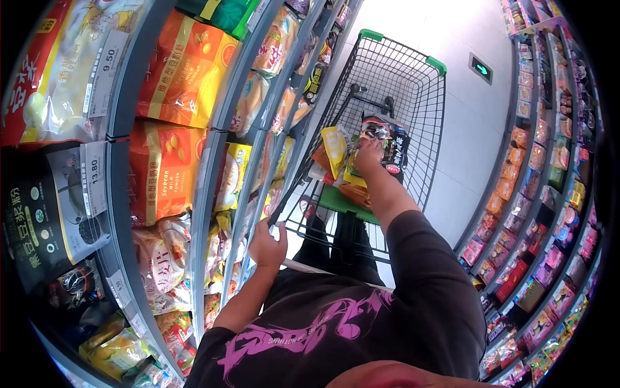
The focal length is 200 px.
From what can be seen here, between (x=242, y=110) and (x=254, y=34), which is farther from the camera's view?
(x=242, y=110)

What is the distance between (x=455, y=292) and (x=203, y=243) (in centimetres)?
60.3

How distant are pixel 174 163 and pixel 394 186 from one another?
47.1 centimetres

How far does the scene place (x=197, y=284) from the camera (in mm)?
565

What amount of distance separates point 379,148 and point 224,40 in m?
0.693

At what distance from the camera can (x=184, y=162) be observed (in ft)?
1.092

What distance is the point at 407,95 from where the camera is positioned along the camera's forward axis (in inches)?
31.58

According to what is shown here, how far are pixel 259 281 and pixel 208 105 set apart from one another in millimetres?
455

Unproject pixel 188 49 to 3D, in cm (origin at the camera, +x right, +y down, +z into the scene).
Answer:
(-20.2, -23.2, 24.6)

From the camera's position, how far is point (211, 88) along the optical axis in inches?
13.03

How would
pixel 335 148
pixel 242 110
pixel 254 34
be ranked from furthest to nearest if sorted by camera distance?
pixel 335 148, pixel 242 110, pixel 254 34

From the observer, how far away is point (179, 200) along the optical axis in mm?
354

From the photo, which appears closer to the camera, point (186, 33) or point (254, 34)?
point (186, 33)

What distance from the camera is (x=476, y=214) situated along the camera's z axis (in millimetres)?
1229

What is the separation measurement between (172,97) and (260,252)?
1.472 ft

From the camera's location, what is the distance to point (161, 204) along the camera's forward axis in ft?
1.049

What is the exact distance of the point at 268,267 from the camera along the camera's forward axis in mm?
524

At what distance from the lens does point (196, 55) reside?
26.3 cm

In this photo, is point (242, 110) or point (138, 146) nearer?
point (138, 146)

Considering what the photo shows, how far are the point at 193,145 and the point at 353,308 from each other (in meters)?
0.412

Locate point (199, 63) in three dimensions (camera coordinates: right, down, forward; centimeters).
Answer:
(-18.9, -21.4, 27.6)

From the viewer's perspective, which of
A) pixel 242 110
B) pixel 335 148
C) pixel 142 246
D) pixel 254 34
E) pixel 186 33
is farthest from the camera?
pixel 335 148

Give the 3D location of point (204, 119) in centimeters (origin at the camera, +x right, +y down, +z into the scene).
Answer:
(-20.4, -12.8, 35.4)
